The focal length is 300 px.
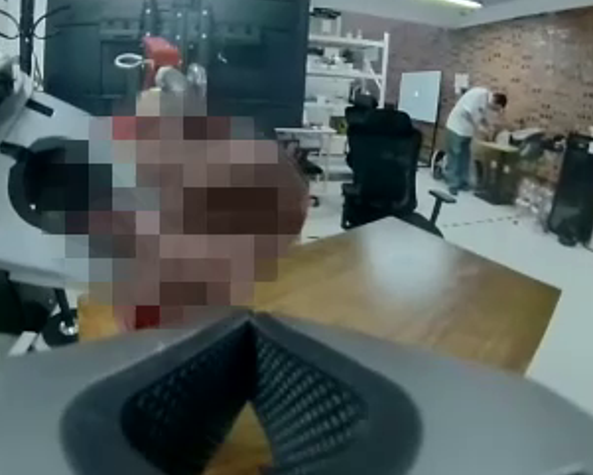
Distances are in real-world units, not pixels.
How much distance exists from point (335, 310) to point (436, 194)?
138.8 cm

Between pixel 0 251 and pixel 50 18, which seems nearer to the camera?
pixel 0 251

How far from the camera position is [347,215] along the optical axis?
183.6cm

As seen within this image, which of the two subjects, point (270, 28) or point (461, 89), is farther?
point (461, 89)

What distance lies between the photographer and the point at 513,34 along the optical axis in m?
3.010

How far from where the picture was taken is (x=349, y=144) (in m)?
1.932

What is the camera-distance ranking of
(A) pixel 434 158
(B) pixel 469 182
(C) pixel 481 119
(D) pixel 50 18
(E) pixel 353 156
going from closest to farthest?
(D) pixel 50 18, (E) pixel 353 156, (C) pixel 481 119, (B) pixel 469 182, (A) pixel 434 158

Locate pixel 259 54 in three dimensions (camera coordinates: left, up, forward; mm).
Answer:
(146, 767, 1086)

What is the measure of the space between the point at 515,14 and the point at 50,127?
4.958 metres

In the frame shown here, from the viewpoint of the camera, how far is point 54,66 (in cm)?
89.0

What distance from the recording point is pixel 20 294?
104.9 centimetres

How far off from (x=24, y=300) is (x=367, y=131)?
216.5cm

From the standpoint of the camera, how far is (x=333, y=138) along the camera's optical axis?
373.4 centimetres

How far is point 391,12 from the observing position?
352.3 cm

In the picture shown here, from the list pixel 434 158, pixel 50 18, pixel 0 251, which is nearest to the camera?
pixel 0 251

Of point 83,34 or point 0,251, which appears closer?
point 0,251

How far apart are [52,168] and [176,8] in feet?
3.762

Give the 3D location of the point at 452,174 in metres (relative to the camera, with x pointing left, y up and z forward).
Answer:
(-2.150, 0.770, 3.867)

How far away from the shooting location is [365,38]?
394.6 centimetres

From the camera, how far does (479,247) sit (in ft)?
8.320

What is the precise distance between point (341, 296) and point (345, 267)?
0.126m

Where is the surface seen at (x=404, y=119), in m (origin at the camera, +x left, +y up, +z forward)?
(-0.736, 0.744, 1.825)

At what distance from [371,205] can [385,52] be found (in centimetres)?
260.8
